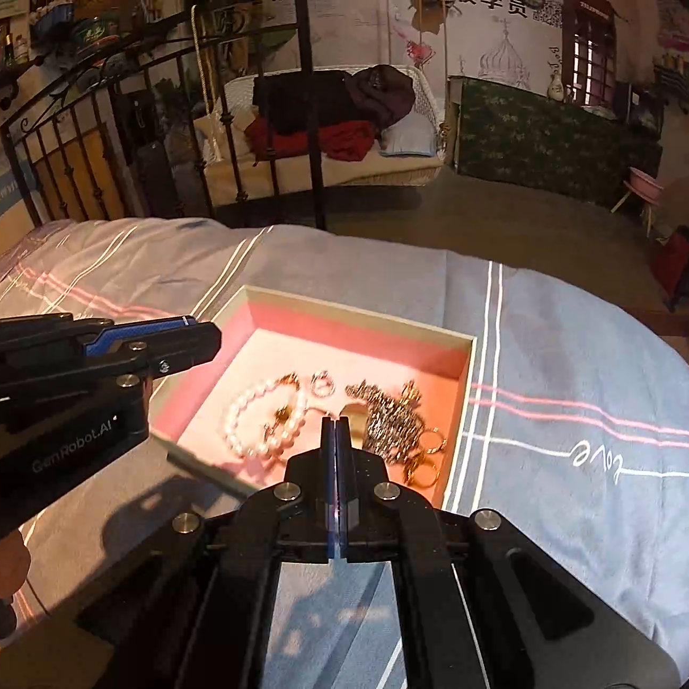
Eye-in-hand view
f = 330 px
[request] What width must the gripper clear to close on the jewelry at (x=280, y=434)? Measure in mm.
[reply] Roughly 71 mm.
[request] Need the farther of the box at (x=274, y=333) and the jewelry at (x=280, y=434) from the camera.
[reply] The box is further.
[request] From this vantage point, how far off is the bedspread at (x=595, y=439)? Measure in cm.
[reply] It's about 19.0 cm away.
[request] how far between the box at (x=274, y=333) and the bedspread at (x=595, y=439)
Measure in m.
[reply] It comes to 0.302 m.
